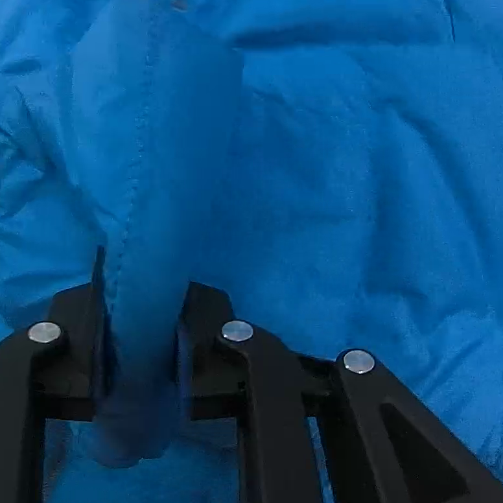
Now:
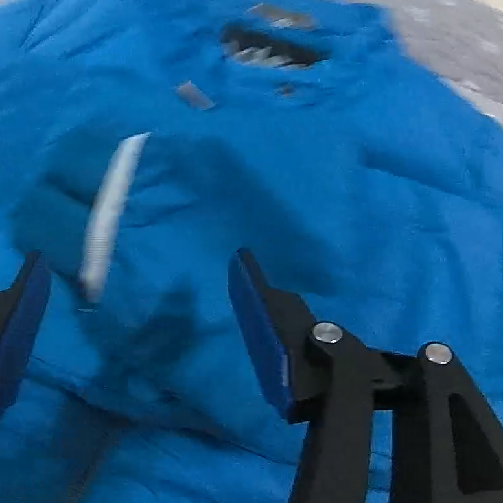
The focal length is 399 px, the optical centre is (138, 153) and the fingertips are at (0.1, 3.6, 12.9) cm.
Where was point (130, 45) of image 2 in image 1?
[32, 31]
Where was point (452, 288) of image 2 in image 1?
[441, 181]
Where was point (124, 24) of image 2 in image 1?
[26, 14]
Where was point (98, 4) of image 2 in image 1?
[8, 6]
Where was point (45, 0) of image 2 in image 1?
out of view
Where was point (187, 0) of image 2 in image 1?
out of view
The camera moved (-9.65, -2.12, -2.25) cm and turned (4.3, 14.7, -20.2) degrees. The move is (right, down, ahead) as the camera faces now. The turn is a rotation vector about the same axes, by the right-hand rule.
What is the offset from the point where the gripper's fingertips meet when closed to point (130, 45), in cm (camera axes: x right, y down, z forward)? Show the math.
Match in image 1: (32, 31)
Lens distortion: small
With the camera's turn undone = (32, 31) rotated by (-4.3, -14.7, 20.2) degrees = (-32, 4)
Parallax in x = -32 - 130 = -162 px
Pixels from centre = -32 - 138 = -170 px
Depth = (focal length * move right - pixels from centre * move ahead) / parallax = (399 * (-9.65) - (-170) * (-2.25)) / (-162) = (-3850.35 - 382.5) / (-162) = -4232.85 / (-162) = 26.1 cm
Right of the camera ≈ -0.5 cm
Down from the camera ≈ -7.3 cm
Offset = (right, down, depth) - fingertips = (-0.5, -7.3, 26.1) - (0.1, 3.6, 12.9) = (-0.6, -10.9, 13.2) cm
Between the fingers? no
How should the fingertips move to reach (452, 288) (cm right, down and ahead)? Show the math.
Match in image 1: (441, 181)
Lens distortion: too large to triangulate
Depth by eye ≈ 14.8 cm
Right of the camera ≈ 16.0 cm
Down from the camera ≈ 6.9 cm
Offset = (right, down, depth) - fingertips = (16.0, 6.9, 14.8) - (0.1, 3.6, 12.9) = (15.9, 3.3, 1.9) cm
Between the fingers? no
